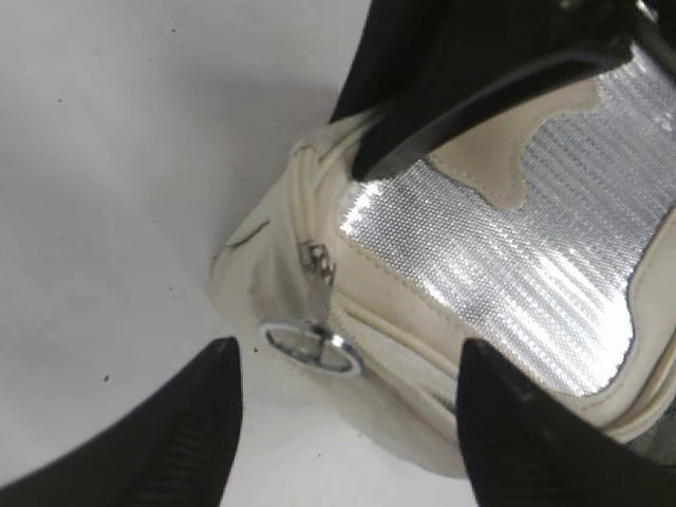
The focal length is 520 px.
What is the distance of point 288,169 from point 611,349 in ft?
0.386

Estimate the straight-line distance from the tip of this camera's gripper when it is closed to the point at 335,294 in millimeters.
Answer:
28

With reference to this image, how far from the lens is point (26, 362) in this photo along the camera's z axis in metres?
0.223

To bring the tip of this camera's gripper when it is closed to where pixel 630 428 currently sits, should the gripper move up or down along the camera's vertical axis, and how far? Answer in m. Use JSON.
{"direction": "down", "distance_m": 0.023}

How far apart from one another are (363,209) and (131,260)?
14.3cm

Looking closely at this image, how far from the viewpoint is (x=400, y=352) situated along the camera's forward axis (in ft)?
0.475

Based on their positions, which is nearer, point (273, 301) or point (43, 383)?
point (273, 301)

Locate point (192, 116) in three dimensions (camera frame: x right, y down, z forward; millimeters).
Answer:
(-77, -63, 275)

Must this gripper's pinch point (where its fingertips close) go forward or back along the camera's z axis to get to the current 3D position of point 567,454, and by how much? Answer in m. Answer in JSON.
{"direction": "back", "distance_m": 0.046}

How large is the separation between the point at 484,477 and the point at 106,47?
26.5cm

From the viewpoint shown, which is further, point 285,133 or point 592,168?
point 285,133

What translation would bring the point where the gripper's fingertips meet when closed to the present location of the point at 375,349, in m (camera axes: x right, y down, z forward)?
(0.007, -0.005, 0.020)

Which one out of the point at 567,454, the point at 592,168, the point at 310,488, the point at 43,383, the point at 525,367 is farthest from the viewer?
the point at 310,488

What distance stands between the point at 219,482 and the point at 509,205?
0.120 m

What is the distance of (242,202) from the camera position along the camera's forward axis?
274mm

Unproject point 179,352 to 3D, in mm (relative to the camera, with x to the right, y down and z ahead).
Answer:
(-75, 55, 245)

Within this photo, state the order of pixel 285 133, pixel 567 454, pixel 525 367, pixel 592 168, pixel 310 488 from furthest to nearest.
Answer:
pixel 285 133 → pixel 310 488 → pixel 592 168 → pixel 525 367 → pixel 567 454

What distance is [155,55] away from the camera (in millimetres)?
277

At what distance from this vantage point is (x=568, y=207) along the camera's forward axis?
17.7 cm

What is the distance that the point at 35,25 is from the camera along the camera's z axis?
258mm

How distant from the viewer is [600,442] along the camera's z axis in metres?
0.078

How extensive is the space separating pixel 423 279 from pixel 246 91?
0.593ft

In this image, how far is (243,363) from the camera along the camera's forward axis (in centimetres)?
25.5

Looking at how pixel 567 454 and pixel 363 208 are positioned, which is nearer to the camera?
pixel 567 454

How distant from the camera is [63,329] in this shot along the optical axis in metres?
0.231

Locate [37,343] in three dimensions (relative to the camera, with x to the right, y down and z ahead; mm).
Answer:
(-130, 46, 226)
